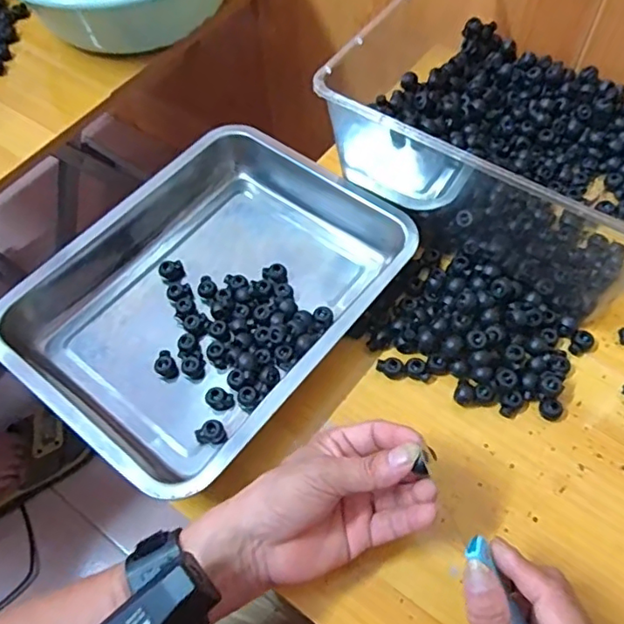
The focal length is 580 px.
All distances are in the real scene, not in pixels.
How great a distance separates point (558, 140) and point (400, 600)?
18.29 inches

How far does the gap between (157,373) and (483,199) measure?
32.4 centimetres

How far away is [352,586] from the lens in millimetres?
399

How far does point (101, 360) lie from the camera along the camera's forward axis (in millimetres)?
504

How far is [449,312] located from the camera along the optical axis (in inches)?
19.33

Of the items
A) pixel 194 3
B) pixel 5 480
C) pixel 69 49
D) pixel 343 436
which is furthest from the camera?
pixel 5 480

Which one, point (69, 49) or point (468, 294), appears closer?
point (468, 294)

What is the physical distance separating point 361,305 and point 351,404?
0.271 ft

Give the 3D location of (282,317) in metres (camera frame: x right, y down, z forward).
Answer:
(-0.025, 0.006, 0.502)

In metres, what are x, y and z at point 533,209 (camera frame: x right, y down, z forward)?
(0.208, -0.095, 0.541)

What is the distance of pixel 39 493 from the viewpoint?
947 mm

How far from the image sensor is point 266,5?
849mm

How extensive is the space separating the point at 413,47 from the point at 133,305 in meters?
0.46

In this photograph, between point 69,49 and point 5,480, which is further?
point 5,480

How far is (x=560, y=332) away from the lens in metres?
0.49

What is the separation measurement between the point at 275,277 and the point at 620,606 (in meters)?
0.37

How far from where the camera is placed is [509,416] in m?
0.46

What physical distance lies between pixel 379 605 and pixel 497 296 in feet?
0.85

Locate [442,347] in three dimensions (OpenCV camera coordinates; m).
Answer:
(0.105, 0.030, 0.463)

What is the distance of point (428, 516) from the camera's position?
350mm

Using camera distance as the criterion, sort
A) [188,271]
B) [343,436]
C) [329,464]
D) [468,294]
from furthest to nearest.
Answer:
[188,271]
[468,294]
[343,436]
[329,464]

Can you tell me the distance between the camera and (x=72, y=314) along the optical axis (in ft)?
1.71

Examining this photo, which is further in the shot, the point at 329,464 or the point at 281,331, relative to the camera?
the point at 281,331
